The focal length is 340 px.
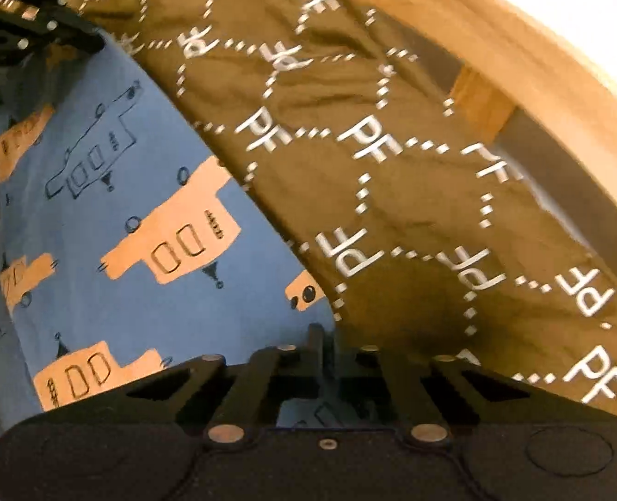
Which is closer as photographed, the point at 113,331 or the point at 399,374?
the point at 399,374

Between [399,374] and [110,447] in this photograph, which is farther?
[399,374]

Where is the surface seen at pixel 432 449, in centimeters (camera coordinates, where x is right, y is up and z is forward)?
(2.0, -3.3, 4.7)

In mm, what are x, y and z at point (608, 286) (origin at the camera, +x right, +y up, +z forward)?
(167, -21, 139)

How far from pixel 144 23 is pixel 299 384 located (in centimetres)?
27.9

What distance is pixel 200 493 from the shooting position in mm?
38

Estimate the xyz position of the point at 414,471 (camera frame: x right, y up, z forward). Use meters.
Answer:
(0.015, -0.033, 0.042)

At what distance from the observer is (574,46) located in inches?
5.64

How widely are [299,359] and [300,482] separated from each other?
0.209 feet

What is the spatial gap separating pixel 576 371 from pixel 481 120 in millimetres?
167

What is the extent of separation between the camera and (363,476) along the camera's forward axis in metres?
0.042

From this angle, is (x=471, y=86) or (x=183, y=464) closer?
(x=183, y=464)

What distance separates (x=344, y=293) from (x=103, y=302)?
117 mm

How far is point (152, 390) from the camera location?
0.071 meters

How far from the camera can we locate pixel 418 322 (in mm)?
158

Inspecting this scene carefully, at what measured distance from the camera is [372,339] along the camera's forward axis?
0.519 ft

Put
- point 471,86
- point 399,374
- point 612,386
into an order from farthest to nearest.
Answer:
point 471,86, point 612,386, point 399,374

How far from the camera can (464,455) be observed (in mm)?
44

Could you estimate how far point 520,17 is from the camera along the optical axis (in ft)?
0.529

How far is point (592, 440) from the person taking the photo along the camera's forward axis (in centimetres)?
3.8

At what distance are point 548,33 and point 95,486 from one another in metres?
0.282

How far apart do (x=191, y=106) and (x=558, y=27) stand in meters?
0.250

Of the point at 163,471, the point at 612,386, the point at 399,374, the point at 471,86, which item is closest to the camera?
the point at 163,471
